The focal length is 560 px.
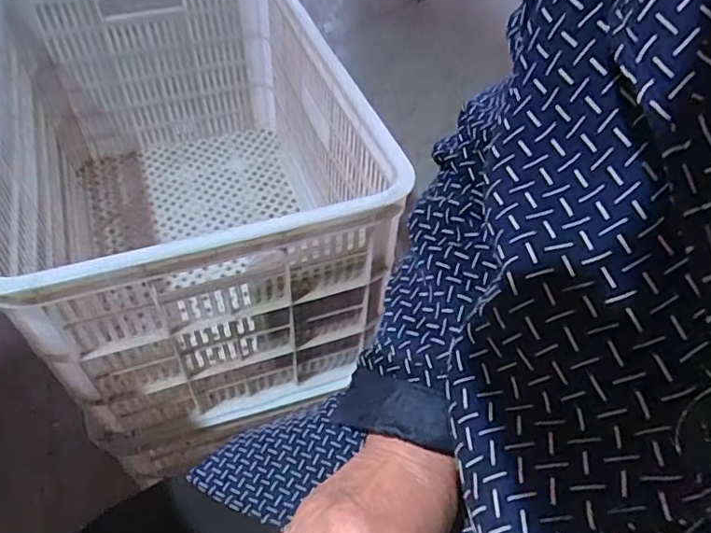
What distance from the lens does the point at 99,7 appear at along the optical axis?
88.1 cm

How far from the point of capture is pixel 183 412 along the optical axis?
69.6 cm

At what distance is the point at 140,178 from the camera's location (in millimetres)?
1006

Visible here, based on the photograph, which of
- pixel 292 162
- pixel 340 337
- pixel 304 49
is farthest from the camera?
pixel 292 162

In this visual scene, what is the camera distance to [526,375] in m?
0.203

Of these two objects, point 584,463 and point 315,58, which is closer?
point 584,463

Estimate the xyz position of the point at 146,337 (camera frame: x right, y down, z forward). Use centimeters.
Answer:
(-21.3, 7.3, 56.3)

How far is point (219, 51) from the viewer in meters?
0.990

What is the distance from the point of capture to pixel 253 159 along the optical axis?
3.433ft

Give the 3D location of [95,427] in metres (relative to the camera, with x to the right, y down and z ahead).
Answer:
(-0.314, 0.195, 0.659)

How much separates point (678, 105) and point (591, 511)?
0.119 meters

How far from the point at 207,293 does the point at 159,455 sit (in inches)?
12.07

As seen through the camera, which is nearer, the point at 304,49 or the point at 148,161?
the point at 304,49

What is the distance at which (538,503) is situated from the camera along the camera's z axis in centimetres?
17.0

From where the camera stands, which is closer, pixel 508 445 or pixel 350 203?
pixel 508 445

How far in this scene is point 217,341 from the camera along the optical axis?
24.24 inches

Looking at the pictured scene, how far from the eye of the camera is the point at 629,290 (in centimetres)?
18.8

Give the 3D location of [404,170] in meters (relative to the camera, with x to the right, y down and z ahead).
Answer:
(0.047, -0.093, 0.554)

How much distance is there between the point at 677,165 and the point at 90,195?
96.2 centimetres

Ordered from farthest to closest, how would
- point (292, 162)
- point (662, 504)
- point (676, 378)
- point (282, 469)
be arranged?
point (292, 162)
point (282, 469)
point (676, 378)
point (662, 504)

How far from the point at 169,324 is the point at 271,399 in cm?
21.8

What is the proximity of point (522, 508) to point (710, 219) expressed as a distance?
0.100 m

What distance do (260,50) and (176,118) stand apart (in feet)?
0.645
